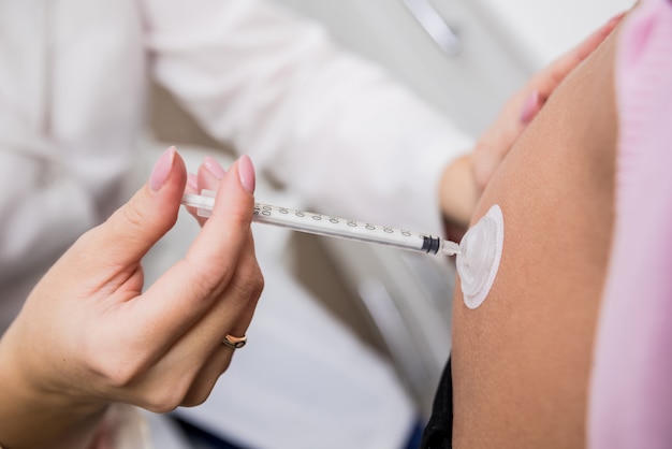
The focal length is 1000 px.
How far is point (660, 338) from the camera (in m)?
0.28
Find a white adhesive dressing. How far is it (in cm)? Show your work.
Position in the image: (480, 257)
Edge pixels: (469, 307), (495, 204)
Size in pixels = √((495 - 469)² + (307 - 204)²) = 106 px
Actual size ≈ 3.9 cm
Distance from the camera = focal length × actual size / size in pixels = 1000 × 3.9 / 106 = 36.8 cm
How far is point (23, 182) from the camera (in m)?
0.49
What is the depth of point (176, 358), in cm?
36.2
